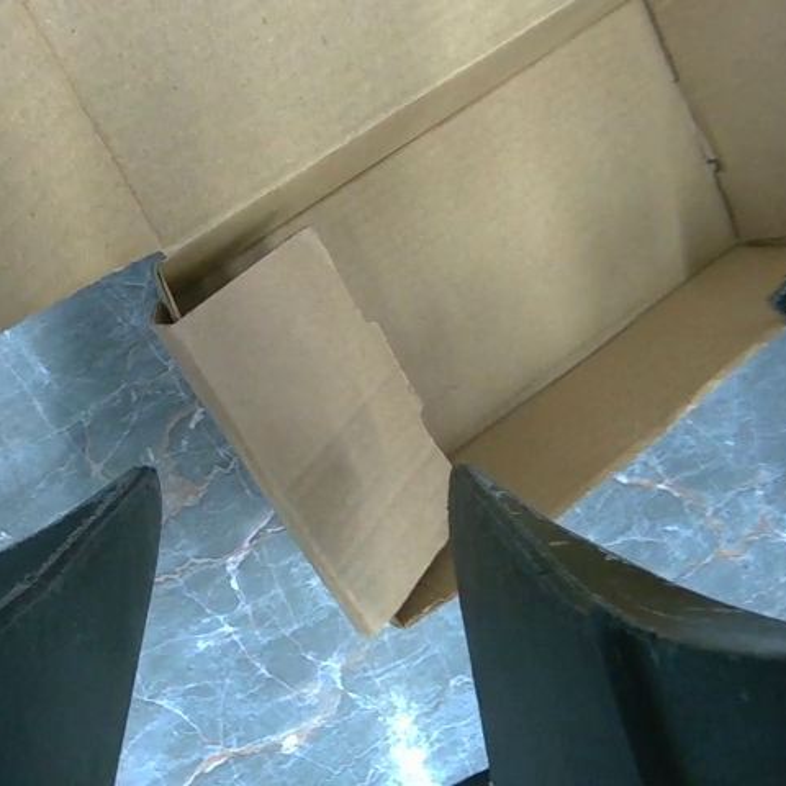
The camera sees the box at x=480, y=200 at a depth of 21.2cm.
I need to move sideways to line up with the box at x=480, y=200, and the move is 5.4cm right.
